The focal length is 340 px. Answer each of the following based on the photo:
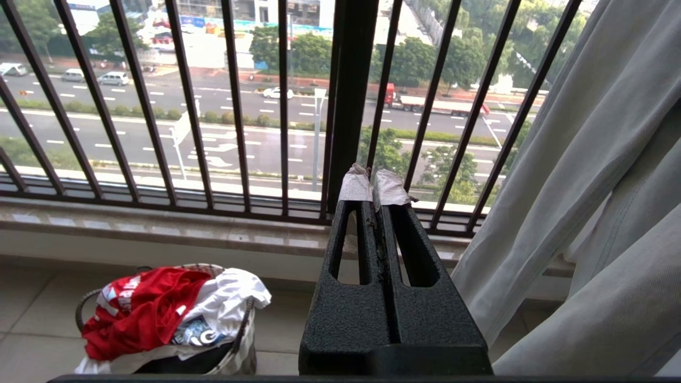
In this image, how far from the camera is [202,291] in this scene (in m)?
0.862

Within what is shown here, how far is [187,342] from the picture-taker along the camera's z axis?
2.508 ft

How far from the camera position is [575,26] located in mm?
849

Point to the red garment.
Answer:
(141,308)

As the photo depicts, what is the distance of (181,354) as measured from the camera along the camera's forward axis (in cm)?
76.1

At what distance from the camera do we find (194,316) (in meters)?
0.811

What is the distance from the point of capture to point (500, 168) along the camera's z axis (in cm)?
114.1

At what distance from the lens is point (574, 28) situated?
2.792 ft
